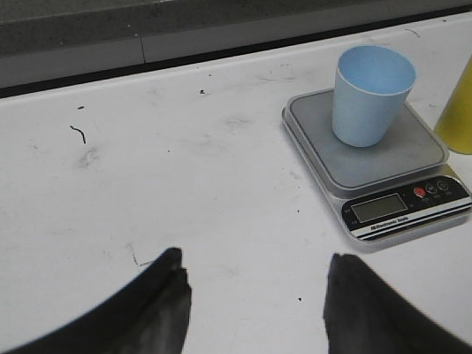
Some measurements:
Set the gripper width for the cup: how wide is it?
Around 2.6 inches, I'd say.

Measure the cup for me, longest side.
I'd say 4.0 inches.

